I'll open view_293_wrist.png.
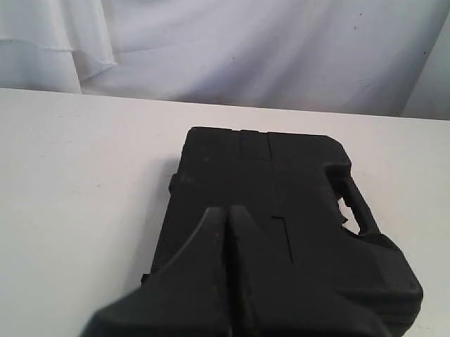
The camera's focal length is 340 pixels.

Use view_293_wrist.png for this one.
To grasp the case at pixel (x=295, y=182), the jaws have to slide right.
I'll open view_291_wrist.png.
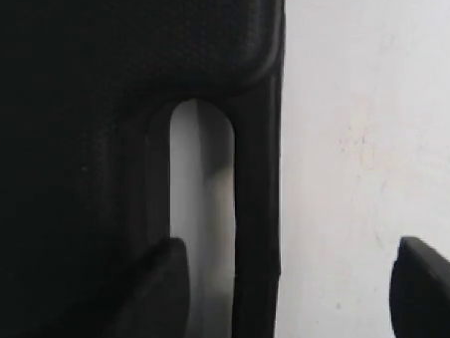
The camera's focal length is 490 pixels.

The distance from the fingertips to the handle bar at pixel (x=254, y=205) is 3cm.
